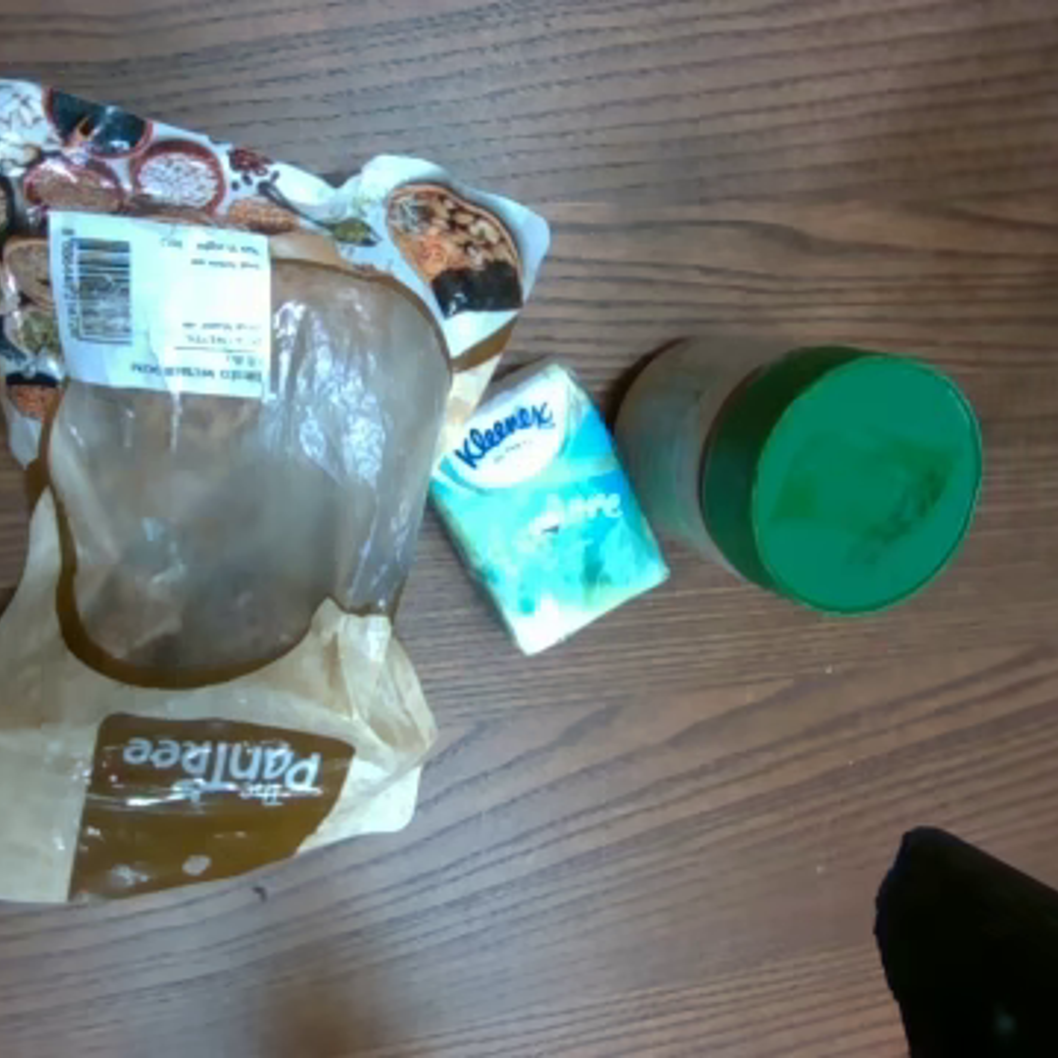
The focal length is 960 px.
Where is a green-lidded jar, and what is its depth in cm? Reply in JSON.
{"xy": [806, 456], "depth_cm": 23.0}
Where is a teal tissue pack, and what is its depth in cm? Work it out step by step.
Position in the image: (530, 495)
Edges: (485, 399), (601, 616)
Size in the image = √((601 − 485)² + (616 − 399)²) = 246 px
Actual size ≈ 7.4 cm
Depth = focal length × actual size / size in the image = 960 × 7.4 / 246 = 28.9 cm
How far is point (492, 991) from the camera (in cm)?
35.0
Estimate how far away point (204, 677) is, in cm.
24.8
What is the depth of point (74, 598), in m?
0.26
